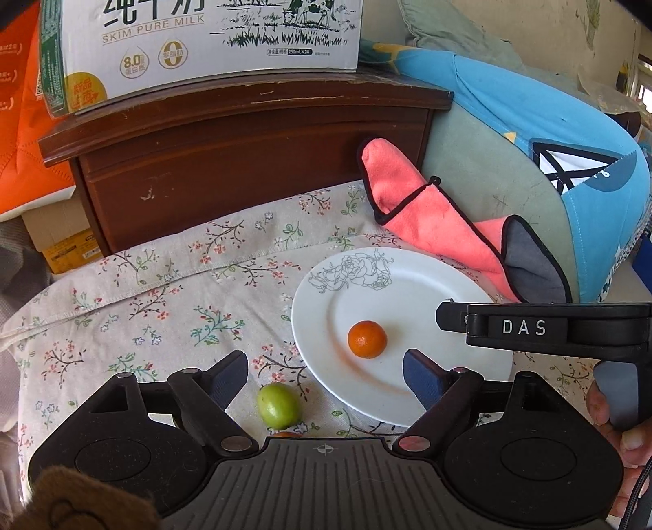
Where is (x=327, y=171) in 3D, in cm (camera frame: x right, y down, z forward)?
(0.0, -13.4, 35.2)

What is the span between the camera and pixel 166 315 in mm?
252

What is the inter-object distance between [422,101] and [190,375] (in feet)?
1.28

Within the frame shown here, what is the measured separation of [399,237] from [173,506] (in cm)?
37.0

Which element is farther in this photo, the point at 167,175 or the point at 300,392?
the point at 167,175

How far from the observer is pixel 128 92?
0.21 metres

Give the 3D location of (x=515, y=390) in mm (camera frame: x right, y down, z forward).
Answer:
(59, 34, 77)

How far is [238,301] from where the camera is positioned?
27.0cm

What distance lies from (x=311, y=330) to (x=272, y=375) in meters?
0.05

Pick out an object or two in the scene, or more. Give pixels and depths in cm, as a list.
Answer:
- floral cloth (162, 294): 27.2 cm
- white plate (468, 285): 30.0 cm
- small orange fruit (366, 339): 22.1 cm
- green fruit (279, 405): 17.9 cm

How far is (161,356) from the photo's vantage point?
219 millimetres

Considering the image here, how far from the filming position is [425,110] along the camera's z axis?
0.36m

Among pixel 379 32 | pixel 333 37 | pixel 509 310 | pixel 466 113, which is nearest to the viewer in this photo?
pixel 509 310

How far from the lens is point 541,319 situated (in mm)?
100

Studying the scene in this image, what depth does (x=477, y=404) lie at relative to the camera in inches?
3.22

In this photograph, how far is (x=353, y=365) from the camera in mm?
225

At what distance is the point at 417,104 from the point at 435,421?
0.38 meters

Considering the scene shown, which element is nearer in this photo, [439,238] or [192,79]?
[192,79]
